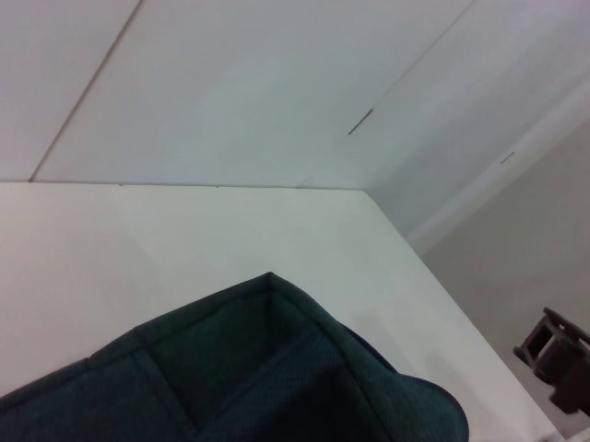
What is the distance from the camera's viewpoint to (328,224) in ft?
2.410

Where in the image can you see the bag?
[268, 369]

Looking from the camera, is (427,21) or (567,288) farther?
(567,288)

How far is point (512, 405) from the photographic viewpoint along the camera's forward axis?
0.724 m

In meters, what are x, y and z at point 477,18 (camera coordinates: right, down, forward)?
(0.202, -0.221, 0.611)

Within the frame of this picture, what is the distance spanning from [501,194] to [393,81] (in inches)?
36.20

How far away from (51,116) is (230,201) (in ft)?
0.814

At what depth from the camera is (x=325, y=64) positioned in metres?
0.521

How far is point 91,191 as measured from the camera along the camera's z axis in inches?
18.58

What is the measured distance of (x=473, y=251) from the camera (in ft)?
4.818

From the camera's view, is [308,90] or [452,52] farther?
[452,52]

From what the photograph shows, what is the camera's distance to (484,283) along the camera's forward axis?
57.24 inches

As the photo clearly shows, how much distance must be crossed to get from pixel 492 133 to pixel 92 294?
816 millimetres

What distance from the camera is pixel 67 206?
44.1cm

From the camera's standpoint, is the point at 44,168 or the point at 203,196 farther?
the point at 203,196

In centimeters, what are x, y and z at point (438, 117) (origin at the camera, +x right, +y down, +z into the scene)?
(21.0, -15.0, 79.4)

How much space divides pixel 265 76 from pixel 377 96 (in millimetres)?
192

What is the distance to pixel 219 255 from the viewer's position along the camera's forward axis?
528 mm
